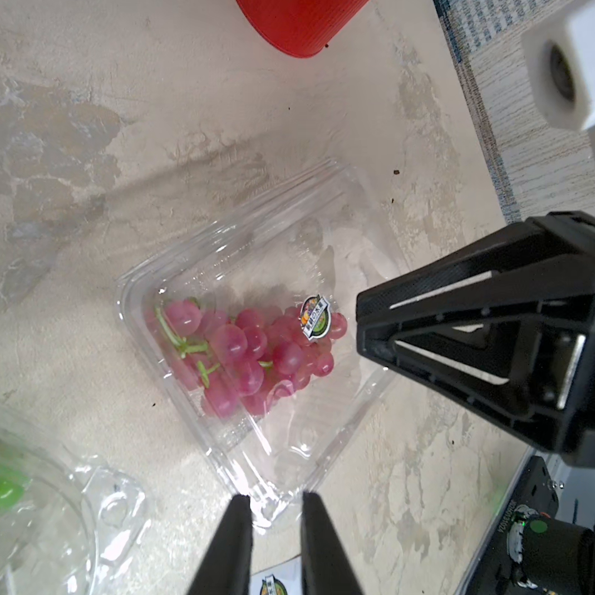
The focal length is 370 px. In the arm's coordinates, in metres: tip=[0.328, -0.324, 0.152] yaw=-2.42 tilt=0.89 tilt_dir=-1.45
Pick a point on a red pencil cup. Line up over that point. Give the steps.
Red pencil cup: at (295, 11)
Spot straight below the gripper: (140, 450)
Gap right in the picture ≈ 0.078 m
Gap up in the picture ≈ 0.286 m
Picture right, in the arm's axes = (cos(yaw), sin(yaw)) = (cos(-2.42), sin(-2.42)) = (-0.751, -0.661)
Picture up, in the arm's axes = (-sin(yaw), cos(yaw)) = (0.661, -0.751)
Move = gap right × picture right + gap up × picture up = 0.078 × (-0.751, -0.661) + 0.286 × (0.661, -0.751) = (0.130, -0.266) m
New position = tip + move = (0.328, -0.324) + (0.130, -0.266) = (0.458, -0.590) m
Distance to move = √(0.130² + (-0.266)²) = 0.296 m
Lined up to begin with (within 0.02 m)? 0.296 ≥ 0.02, so no
